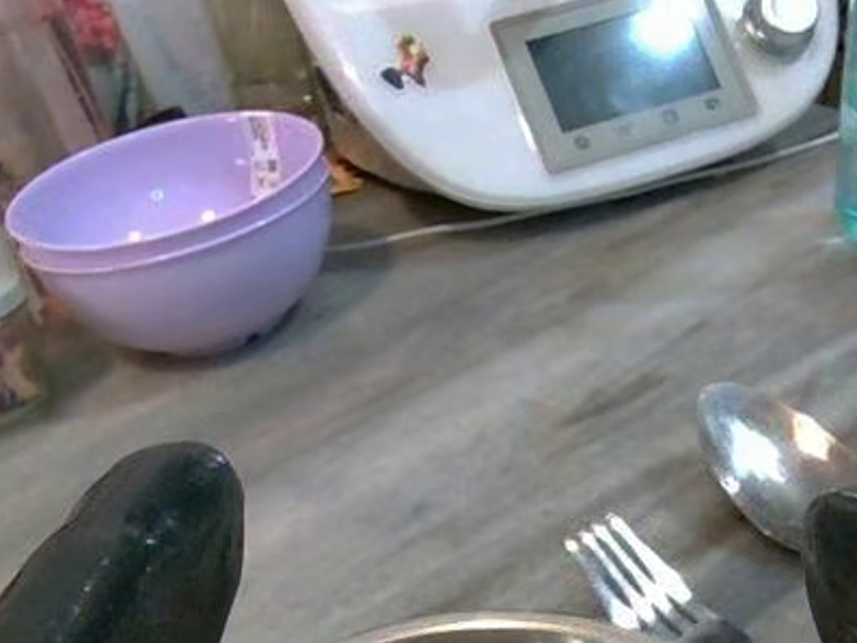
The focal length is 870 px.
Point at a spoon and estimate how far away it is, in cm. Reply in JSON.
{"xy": [771, 456], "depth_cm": 24.0}
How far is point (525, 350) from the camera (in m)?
0.36
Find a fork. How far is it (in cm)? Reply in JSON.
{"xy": [642, 592], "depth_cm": 23.6}
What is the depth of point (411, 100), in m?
0.42
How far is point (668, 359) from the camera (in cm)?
33.7
